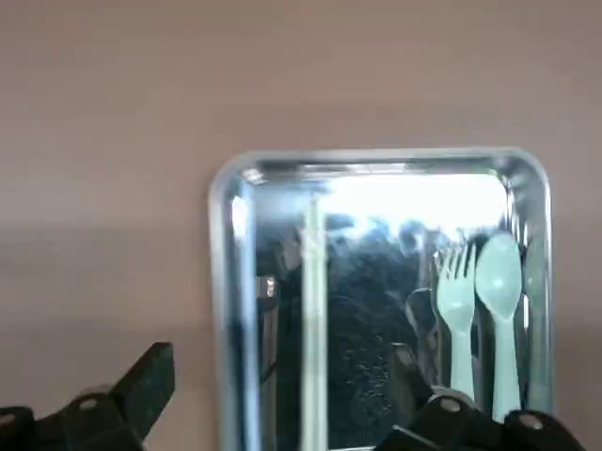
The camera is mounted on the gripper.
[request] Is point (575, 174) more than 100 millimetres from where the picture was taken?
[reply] yes
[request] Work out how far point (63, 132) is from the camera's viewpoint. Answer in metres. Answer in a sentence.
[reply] Point (63, 132) appears at a camera distance of 0.215 metres.
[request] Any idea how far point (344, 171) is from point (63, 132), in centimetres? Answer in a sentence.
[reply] The straight-line distance between point (344, 171) and point (63, 132) is 17.1 centimetres.
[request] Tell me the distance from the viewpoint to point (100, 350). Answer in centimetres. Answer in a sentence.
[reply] The depth of point (100, 350) is 21.9 centimetres.
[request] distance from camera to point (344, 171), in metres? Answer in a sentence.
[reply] The camera is separated from point (344, 171) by 0.231 metres.
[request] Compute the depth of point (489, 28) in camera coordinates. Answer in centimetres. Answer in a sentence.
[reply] The camera is separated from point (489, 28) by 24.3 centimetres.
